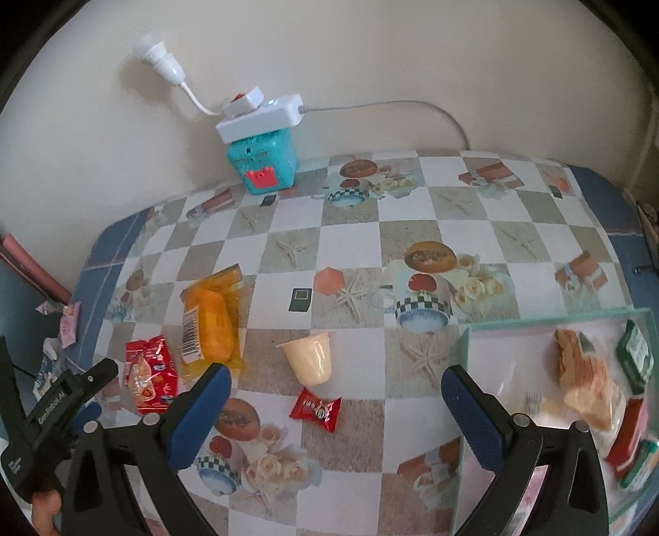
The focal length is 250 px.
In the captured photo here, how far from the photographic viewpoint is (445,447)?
0.506 ft

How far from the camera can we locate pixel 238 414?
0.198 m

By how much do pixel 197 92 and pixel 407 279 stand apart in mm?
381

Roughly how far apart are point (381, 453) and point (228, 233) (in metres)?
0.308

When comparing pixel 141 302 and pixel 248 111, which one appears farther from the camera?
pixel 141 302

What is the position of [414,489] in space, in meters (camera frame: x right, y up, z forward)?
(0.062, -0.152, 0.142)

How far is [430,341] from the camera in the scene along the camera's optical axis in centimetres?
19.9

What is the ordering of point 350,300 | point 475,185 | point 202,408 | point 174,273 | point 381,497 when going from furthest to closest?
point 174,273 > point 475,185 > point 350,300 > point 381,497 > point 202,408

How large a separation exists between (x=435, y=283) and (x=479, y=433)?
17.1cm

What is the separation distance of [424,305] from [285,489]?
0.200 m

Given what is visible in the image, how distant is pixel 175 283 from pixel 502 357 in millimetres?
380

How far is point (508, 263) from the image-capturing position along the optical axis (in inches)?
8.49

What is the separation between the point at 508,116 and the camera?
0.248 m

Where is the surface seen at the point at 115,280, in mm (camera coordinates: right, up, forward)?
(-400, 18, 337)

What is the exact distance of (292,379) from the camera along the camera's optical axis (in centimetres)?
20.7

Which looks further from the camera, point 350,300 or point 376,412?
point 350,300

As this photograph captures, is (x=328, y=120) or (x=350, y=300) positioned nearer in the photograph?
(x=350, y=300)

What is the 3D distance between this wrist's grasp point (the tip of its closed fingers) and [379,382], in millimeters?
81

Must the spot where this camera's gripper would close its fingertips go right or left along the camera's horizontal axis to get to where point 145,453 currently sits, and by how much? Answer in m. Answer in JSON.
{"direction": "left", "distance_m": 0.055}

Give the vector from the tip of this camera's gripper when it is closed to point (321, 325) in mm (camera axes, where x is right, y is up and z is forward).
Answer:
(-13, 6, 97)

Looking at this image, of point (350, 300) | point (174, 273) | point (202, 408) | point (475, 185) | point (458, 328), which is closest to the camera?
point (202, 408)

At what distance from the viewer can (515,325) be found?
0.540 ft

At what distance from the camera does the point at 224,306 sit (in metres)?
0.229

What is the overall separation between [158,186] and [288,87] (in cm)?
32.8

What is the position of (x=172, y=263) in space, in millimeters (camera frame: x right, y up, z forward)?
(-235, 39, 314)

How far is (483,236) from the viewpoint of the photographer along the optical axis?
23.6 cm

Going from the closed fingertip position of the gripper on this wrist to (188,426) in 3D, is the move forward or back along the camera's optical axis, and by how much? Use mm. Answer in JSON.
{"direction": "back", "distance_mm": 63}
